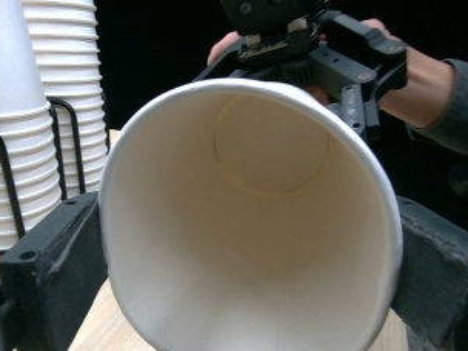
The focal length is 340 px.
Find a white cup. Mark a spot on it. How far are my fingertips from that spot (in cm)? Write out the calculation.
Where the fingertips would meet: at (234, 207), depth ≈ 11.4 cm
White cup: at (254, 262), depth ≈ 13.0 cm
Ahead = object depth - fingertip depth = 13.0 - 11.4 = 1.6 cm
Right of the fingertips ≈ 0.9 cm
Down from the fingertips ≈ 2.3 cm
Distance = sqrt(ahead^2 + right^2 + down^2) = sqrt(1.6^2 + 0.9^2 + 2.3^2) = 2.9 cm
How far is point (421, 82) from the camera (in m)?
0.266
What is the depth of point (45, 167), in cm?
29.5
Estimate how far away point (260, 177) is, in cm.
16.3
